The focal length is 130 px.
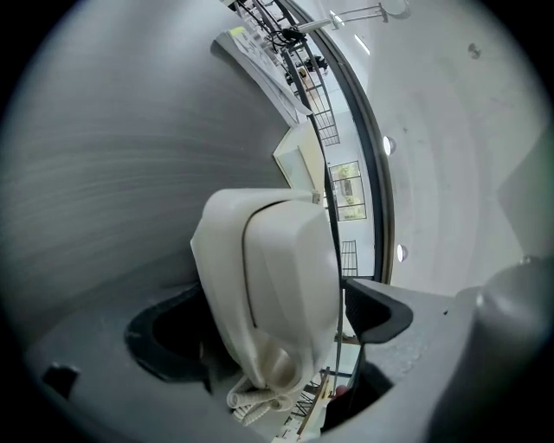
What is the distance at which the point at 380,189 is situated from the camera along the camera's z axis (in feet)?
1.320

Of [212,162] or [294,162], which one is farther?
[294,162]

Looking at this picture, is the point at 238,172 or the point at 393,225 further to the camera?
the point at 393,225

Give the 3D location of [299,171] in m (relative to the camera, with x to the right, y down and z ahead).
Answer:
(0.036, -0.084, 0.216)

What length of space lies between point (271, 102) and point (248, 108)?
0.384 ft

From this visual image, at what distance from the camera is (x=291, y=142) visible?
0.210 metres

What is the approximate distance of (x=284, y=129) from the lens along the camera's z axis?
259 millimetres

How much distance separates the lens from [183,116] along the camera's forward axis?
0.072 m

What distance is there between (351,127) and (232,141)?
22.871 feet

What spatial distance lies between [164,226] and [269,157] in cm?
16.7

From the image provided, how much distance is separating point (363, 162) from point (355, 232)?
3.695 m

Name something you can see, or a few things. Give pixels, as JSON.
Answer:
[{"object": "cream handset", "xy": [277, 260]}]

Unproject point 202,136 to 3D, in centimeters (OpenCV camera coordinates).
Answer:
(-6.2, -7.0, 9.0)

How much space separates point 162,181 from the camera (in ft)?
0.208

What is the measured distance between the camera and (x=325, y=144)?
5891 millimetres

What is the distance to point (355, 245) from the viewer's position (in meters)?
6.421

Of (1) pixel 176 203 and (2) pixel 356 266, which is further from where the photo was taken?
(2) pixel 356 266

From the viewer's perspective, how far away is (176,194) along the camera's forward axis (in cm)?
7.1
